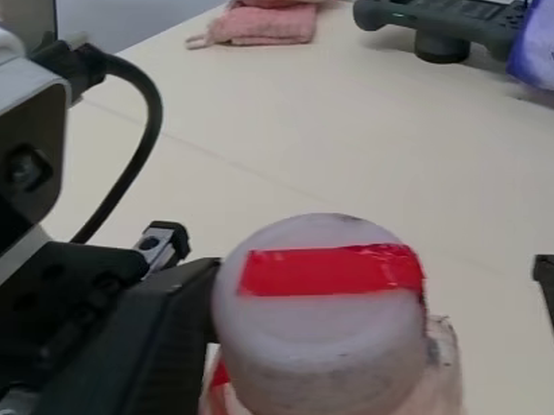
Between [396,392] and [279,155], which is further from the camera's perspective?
[279,155]

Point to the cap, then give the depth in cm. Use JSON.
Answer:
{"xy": [321, 318], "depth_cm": 8.6}

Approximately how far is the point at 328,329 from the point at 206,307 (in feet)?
0.066

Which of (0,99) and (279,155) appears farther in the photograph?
(279,155)

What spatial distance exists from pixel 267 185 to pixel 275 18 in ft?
1.056

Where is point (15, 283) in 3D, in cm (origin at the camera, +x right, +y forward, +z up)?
(-6.3, 13.4, -1.8)

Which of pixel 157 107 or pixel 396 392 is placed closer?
pixel 396 392

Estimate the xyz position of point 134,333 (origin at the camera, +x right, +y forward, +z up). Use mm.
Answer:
(-18, 70, -16)

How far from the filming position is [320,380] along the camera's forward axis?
8.5 centimetres

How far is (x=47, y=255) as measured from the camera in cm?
14.1

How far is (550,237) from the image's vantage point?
0.362 m

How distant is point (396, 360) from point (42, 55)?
0.102 metres

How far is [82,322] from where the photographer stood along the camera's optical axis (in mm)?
130

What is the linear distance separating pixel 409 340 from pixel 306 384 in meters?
0.018

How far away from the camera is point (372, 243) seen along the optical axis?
0.094 m

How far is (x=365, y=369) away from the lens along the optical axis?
3.35 inches

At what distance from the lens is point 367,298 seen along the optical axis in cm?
8.6

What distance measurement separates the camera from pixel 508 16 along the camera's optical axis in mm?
529
